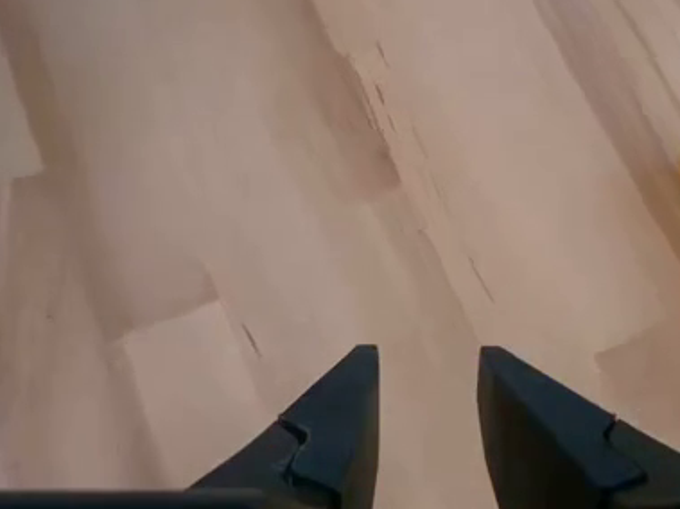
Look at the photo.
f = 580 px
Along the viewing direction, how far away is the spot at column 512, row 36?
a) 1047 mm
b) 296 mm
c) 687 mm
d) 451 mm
b

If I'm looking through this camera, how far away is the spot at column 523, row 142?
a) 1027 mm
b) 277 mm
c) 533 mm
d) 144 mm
b

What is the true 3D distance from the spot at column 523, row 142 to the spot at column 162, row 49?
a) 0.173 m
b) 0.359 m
a

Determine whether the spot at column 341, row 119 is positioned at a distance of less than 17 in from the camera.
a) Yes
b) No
a

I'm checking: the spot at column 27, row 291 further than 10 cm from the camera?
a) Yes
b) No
a

